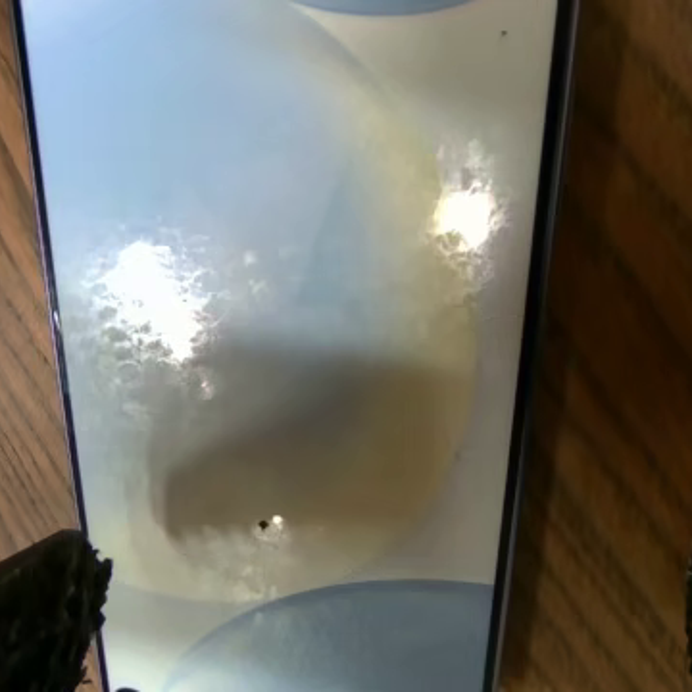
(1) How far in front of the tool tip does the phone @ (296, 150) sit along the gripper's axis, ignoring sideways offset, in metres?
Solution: 0.014 m.
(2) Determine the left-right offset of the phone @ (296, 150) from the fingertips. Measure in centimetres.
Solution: 1.3 cm left.
